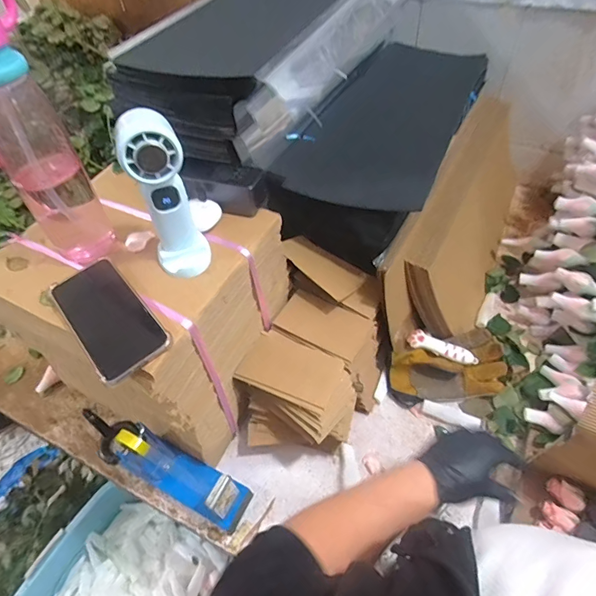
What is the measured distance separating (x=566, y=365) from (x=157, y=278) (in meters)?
0.674

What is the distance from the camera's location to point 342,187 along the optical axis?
31.37 inches

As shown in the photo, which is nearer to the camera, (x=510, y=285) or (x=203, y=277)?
(x=203, y=277)

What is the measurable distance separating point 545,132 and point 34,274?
102.1 centimetres

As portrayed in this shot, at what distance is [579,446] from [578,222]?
0.412m

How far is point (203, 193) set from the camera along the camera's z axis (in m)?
0.546

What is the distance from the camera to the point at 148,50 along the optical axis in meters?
1.145

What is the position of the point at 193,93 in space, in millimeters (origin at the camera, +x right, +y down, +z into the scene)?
(-136, -265, 521)

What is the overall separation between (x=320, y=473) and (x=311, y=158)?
592 millimetres

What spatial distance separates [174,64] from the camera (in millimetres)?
1157

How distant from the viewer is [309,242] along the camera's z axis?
692mm

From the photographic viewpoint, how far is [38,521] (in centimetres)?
130.8

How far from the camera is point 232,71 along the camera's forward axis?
45.81 inches

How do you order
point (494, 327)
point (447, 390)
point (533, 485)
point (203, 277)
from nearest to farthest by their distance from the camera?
point (203, 277), point (533, 485), point (447, 390), point (494, 327)

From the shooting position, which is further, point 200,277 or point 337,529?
point 200,277

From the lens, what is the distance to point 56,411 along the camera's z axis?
715 mm

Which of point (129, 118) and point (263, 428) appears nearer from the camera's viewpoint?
point (129, 118)

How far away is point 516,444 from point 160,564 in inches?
35.04

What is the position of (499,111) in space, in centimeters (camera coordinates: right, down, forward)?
(44.7, -41.4, 88.9)

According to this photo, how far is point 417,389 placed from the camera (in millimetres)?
692

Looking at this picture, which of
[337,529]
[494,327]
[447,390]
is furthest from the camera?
[494,327]

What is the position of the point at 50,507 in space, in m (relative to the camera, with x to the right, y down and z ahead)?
(-0.820, 0.692, 1.325)

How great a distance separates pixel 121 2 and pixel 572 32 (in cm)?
114.6
